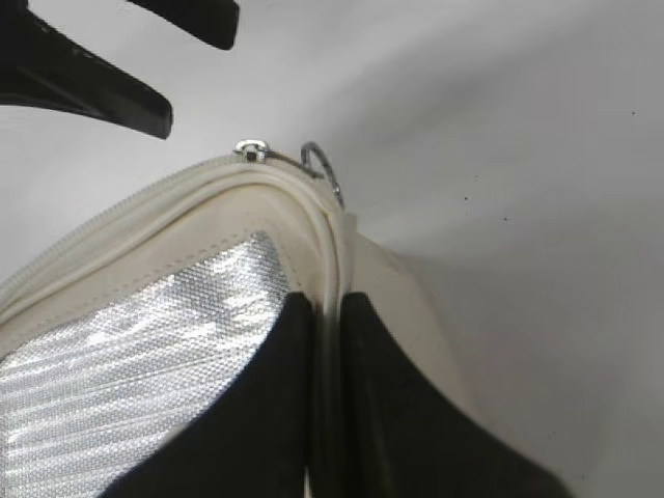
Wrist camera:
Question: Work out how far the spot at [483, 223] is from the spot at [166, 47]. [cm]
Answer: Straight line: 23.9 centimeters.

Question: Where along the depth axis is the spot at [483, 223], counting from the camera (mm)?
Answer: It's 227 millimeters away.

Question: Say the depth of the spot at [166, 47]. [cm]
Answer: The camera is 33.8 centimeters from the spot at [166, 47].

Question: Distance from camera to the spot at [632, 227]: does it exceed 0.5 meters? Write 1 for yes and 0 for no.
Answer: 0

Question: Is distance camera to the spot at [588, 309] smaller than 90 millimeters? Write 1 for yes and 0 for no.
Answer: 0

